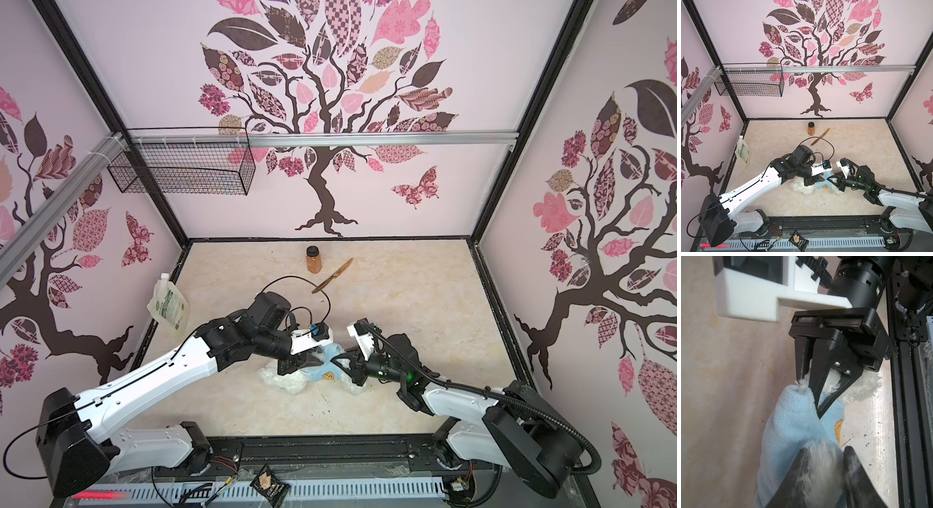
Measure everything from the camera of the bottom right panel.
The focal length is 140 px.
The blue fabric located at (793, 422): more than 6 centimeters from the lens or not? yes
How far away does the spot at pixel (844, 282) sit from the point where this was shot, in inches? approx. 5.0 inches
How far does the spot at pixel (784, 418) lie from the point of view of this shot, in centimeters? approx. 10.9 centimeters
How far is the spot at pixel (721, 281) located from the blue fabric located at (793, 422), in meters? approx. 0.088 meters
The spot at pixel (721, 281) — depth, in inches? approx. 2.9 inches
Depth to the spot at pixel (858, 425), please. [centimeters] approx. 26.4 centimeters
